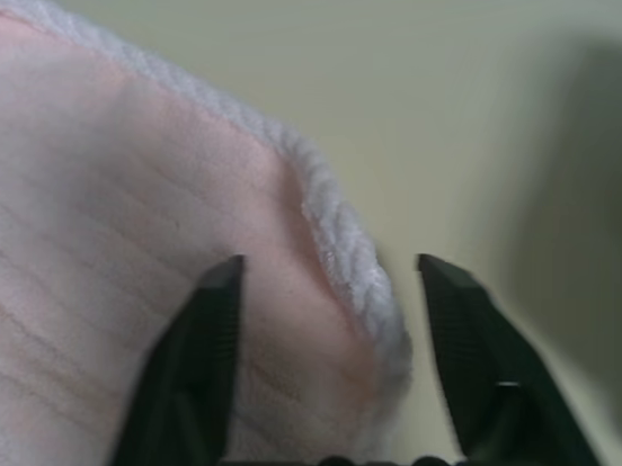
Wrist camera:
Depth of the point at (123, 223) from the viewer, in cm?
Estimated at 14.5 centimeters.
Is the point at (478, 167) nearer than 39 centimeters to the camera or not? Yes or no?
yes
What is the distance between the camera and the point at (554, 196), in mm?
Maybe 168 millimeters.
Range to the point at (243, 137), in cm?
It's about 15.7 centimeters away.
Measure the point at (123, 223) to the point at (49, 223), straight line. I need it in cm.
Looks like 2.4 centimeters.
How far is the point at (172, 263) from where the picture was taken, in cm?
It's 14.0 centimeters away.
